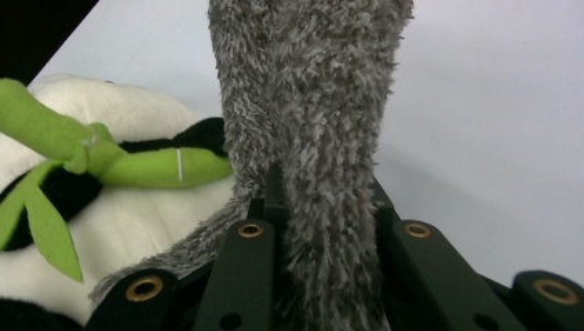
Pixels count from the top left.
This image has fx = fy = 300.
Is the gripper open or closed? Partly open, around the grey fuzzy item.
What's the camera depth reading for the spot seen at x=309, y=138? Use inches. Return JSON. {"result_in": 2.9}
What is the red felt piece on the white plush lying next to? The felt piece is green, not red; it's beside the grey fuzzy item.
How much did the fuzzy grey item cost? I can't tell its price from the photo.
